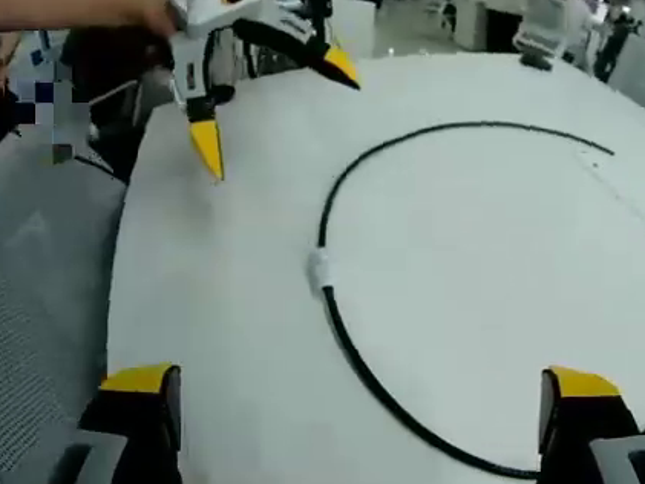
closer: the gland seen at (320, 270) or point (281, 112): the gland seen at (320, 270)
closer: point (454, 215) or point (412, 460): point (412, 460)
closer: point (498, 359) or point (276, 83): point (498, 359)
depth of point (351, 455): 0.16 meters
